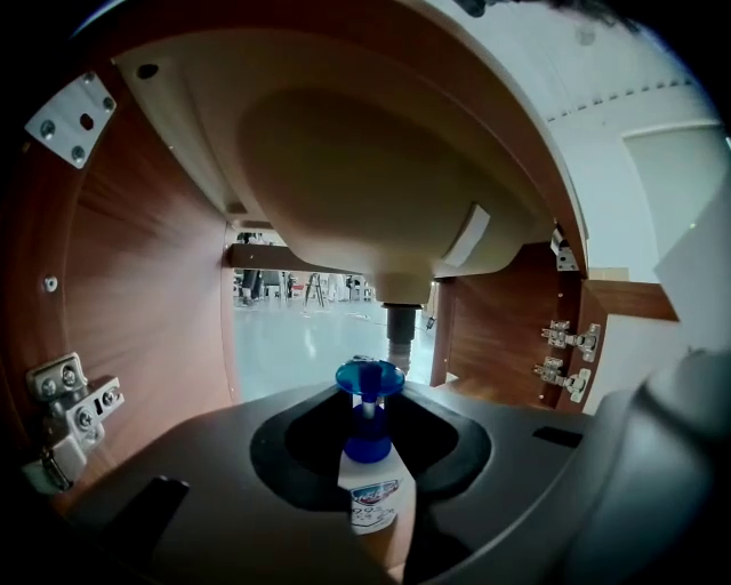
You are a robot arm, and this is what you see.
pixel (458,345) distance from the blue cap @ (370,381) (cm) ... 46.8
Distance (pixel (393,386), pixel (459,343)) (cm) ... 45.8
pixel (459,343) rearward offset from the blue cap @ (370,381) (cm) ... 36.8
